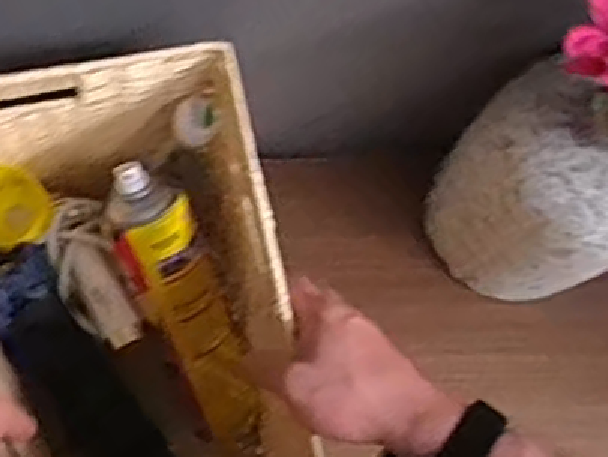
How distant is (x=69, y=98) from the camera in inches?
24.57

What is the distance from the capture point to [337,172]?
0.873m

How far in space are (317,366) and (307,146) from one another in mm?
376

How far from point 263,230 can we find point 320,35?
1.011ft

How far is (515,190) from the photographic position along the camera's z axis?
703 millimetres

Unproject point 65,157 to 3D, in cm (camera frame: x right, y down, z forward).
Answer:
(-20.5, -6.1, 75.1)

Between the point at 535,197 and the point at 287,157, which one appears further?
the point at 287,157

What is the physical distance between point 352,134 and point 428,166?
0.247 ft

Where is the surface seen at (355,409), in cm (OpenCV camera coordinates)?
(2.7, 10.3, 52.1)

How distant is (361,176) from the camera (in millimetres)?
868

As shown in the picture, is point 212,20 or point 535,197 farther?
point 212,20

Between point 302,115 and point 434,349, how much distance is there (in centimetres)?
25.9

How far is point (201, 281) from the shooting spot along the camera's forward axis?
2.270 feet

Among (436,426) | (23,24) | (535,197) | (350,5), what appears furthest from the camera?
(23,24)

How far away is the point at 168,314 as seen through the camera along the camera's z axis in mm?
688

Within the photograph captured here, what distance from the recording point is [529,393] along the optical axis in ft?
2.864

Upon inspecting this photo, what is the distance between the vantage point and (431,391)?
1.742ft

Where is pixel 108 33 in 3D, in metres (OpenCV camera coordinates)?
(-0.202, -0.200, 0.913)

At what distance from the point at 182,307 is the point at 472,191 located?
0.257 metres

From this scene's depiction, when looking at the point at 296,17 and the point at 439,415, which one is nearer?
the point at 439,415

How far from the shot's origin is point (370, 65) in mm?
818

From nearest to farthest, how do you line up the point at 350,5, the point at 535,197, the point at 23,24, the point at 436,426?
the point at 436,426, the point at 535,197, the point at 350,5, the point at 23,24

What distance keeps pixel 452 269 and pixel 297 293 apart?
32.9 cm
